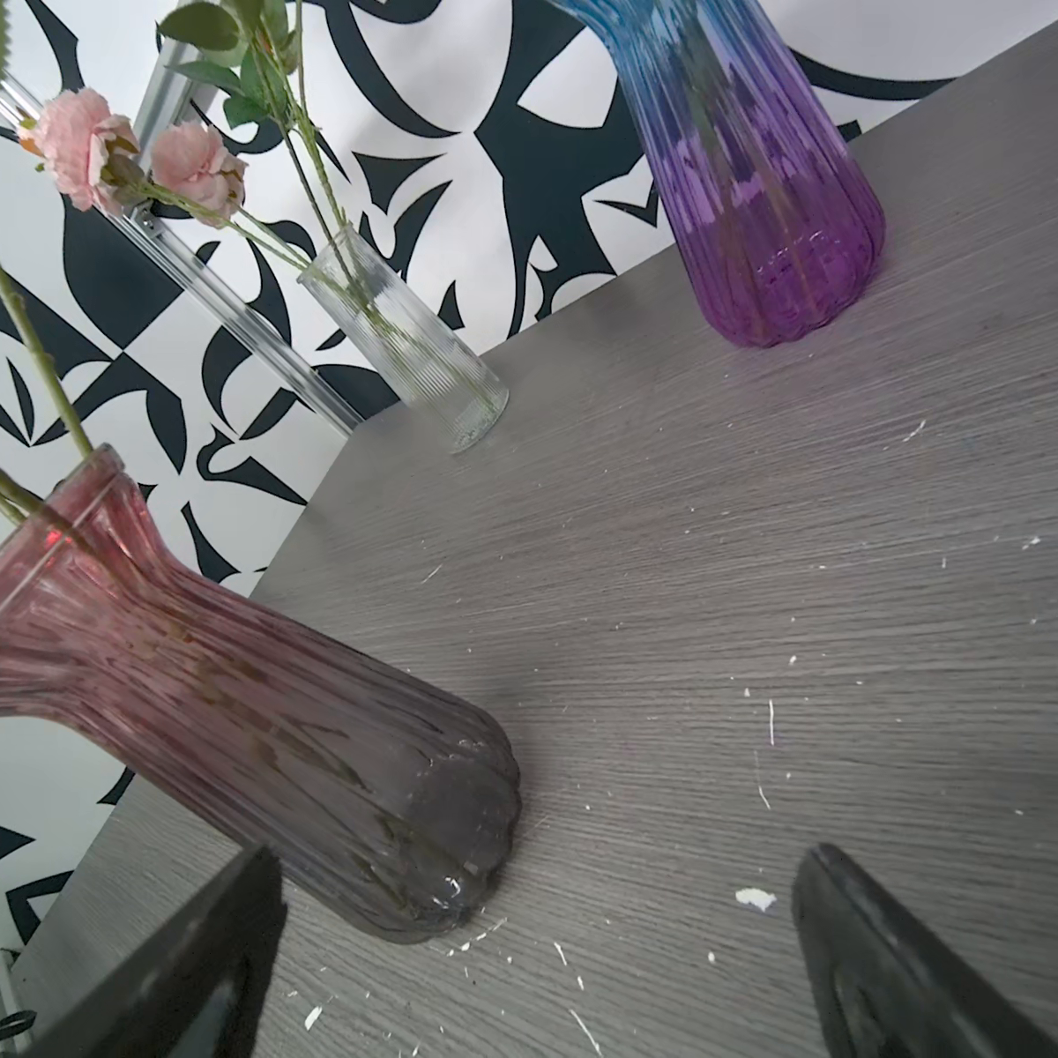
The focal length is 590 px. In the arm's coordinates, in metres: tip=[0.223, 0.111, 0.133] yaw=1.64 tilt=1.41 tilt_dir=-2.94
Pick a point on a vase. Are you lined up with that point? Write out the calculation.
Vase: pixel (342, 765)
Going straight down, the gripper lands at: (849, 1051)
Gap right in the picture: about -0.124 m
Gap up in the picture: about 0.083 m
Picture right, in the arm's axes = (cos(yaw), sin(yaw)) = (cos(1.64), sin(1.64)) = (-0.069, 0.998)
Picture up, in the arm's axes = (-sin(yaw), cos(yaw)) = (-0.998, -0.069)
Move = gap right * picture right + gap up * picture up = -0.124 * (-0.069, 0.998) + 0.083 * (-0.998, -0.069) = (-0.074, -0.129) m
Target = tip + move = (0.223, 0.111) + (-0.074, -0.129) = (0.149, -0.018) m
Length of the move = sqrt((-0.074)^2 + (-0.129)^2) = 0.149 m
Lined up (within 0.02 m)? 0.149 >= 0.02, so no
